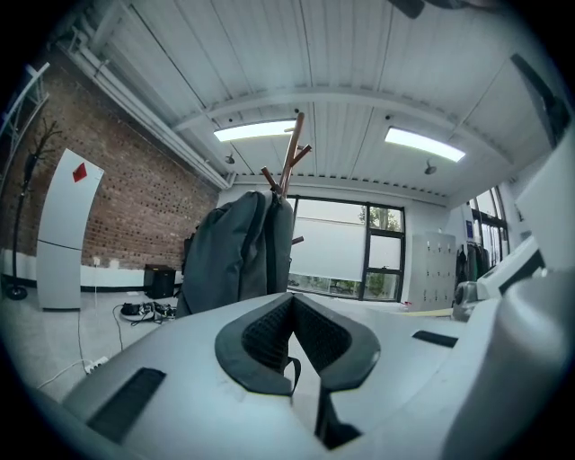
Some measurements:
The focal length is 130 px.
The estimated distance from the backpack near (236, 252) to the point at (199, 286) is 10.6 cm.
The distance between the lens and the backpack near (236, 252) is 16.7 cm.
From the lens, the point at (283, 287) is about 19.3 cm away.
